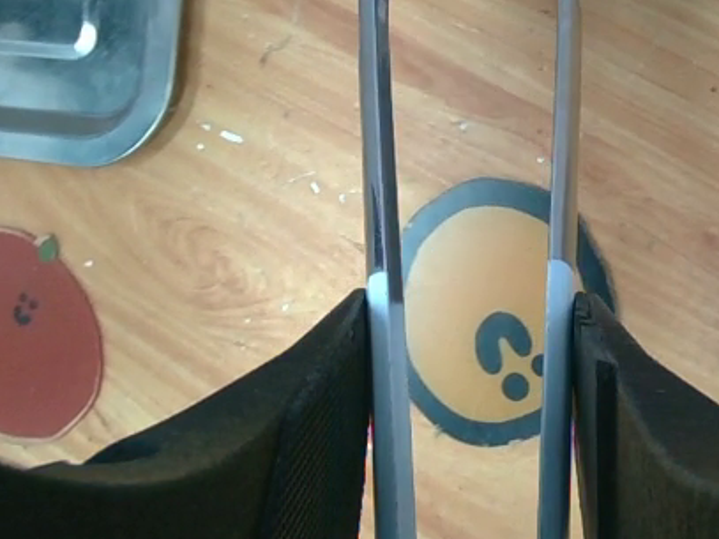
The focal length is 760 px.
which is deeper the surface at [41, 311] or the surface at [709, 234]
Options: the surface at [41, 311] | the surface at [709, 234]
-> the surface at [41, 311]
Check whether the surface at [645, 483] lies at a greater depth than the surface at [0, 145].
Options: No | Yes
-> No
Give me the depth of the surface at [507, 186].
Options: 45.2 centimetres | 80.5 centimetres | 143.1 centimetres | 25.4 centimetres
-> 25.4 centimetres
